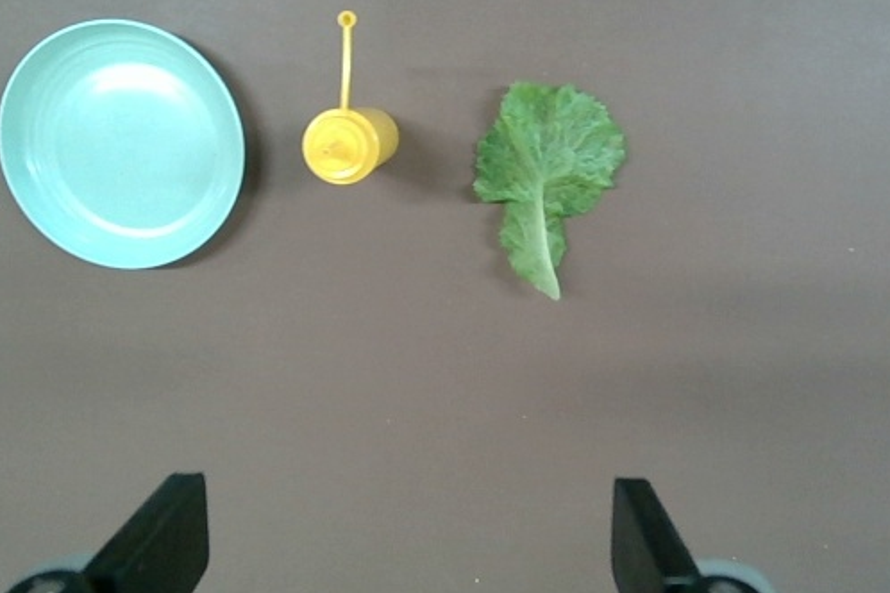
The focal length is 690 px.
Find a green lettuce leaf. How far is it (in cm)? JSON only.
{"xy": [551, 154], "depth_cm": 55.5}
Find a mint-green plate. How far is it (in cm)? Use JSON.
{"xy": [118, 122], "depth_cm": 56.4}
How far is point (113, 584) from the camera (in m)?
0.112
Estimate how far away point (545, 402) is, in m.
0.612
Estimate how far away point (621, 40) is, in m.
0.556
